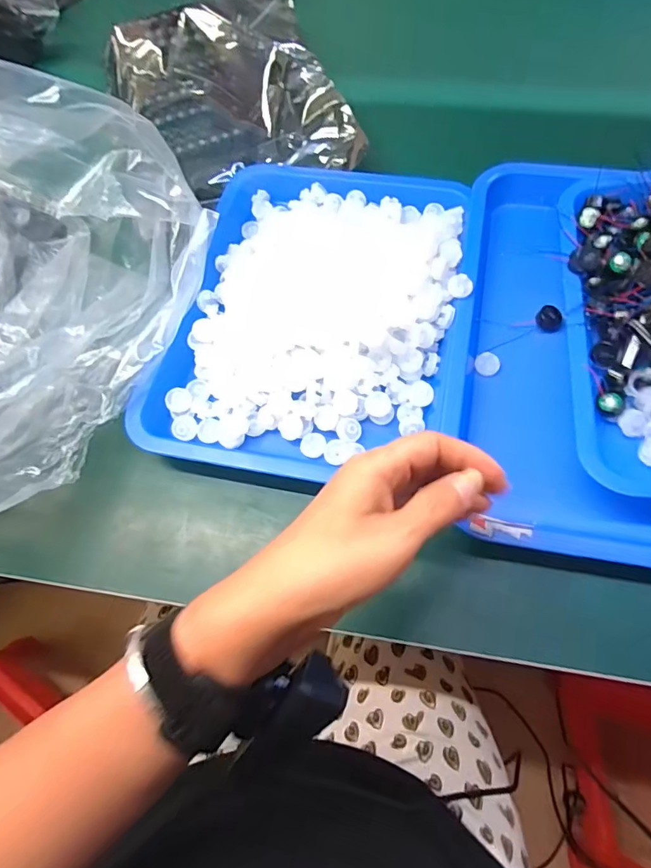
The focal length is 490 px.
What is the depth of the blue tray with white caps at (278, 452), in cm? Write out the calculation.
Edge pixels: (337, 172), (247, 472)
Real span ≈ 28.4 cm
Span in pixels = √((337 - 247)² + (472 - 172)²) = 313 px
Distance = focal length × real span / span in pixels = 490 × 28.4 / 313 = 44.5 cm
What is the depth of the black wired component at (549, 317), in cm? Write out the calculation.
Edge pixels: (535, 319), (563, 319)
Real span ≈ 2.5 cm
Span in pixels = 563 - 535 = 28 px
Distance = focal length × real span / span in pixels = 490 × 2.5 / 28 = 43.8 cm
